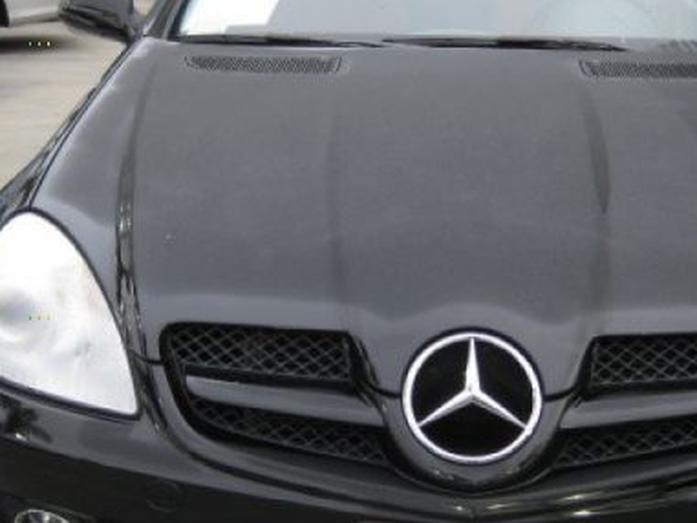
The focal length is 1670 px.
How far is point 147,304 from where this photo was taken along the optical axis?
9.01ft

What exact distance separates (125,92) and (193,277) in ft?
2.81

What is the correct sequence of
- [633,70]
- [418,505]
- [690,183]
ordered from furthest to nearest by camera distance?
[633,70], [690,183], [418,505]

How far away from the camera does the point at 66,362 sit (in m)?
2.76

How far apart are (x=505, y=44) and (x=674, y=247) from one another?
1.10 metres

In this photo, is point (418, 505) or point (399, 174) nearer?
point (418, 505)

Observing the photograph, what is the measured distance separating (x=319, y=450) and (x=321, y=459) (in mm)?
17

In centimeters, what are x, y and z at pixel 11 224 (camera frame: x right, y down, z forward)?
(-60, -7, 302)

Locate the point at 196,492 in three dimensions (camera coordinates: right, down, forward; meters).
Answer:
(-0.24, 0.36, 2.61)

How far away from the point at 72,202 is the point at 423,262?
0.69 m

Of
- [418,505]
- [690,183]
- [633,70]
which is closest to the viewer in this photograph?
[418,505]

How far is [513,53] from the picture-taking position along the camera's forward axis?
12.0 feet

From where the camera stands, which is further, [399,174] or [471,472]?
[399,174]

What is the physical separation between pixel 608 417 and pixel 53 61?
1080cm

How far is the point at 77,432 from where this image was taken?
106 inches

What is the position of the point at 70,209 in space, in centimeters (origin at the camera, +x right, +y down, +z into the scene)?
(-50, -9, 300)

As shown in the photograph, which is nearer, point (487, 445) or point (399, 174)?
point (487, 445)

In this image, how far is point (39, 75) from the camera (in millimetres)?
11946

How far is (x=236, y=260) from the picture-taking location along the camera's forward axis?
2786 millimetres

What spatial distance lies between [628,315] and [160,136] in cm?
106

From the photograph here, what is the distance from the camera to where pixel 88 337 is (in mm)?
2764

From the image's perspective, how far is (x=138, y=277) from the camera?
280 centimetres

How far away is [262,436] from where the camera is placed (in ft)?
8.67
